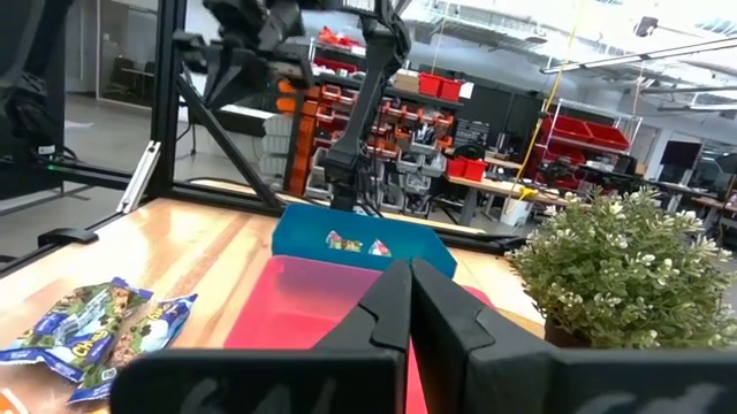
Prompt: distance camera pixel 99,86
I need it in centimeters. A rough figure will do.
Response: approx. 411 cm

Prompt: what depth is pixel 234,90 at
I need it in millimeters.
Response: approx. 435 mm

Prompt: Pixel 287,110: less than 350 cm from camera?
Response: yes

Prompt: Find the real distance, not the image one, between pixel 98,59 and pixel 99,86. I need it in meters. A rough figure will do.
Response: approx. 0.29 m

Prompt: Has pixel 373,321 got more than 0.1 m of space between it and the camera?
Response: no

